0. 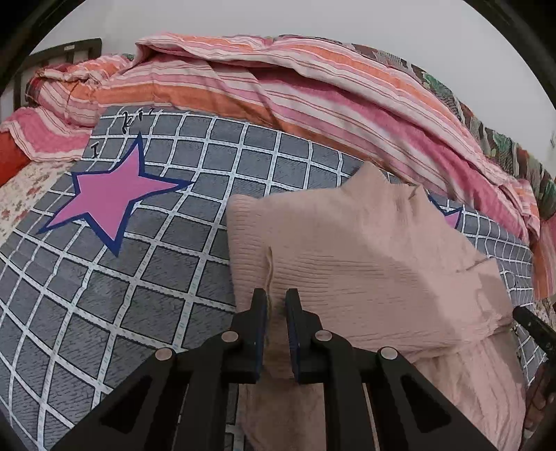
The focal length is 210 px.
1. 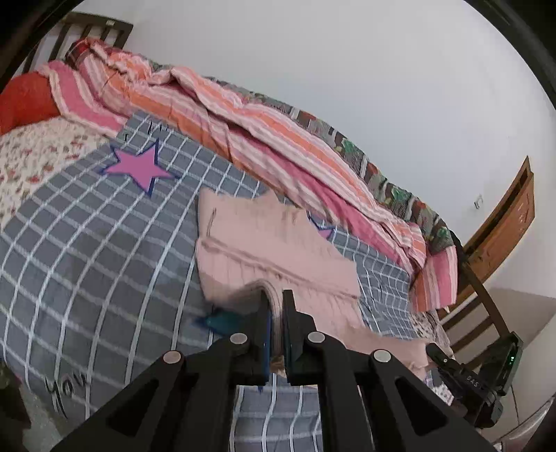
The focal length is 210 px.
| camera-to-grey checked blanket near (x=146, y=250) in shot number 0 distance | 144 mm |
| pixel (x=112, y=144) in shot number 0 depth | 216 mm |
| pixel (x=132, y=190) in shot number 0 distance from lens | 190 mm |
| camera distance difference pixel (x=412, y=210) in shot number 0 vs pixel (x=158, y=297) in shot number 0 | 123 mm |
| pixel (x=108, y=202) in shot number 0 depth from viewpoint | 167 mm |
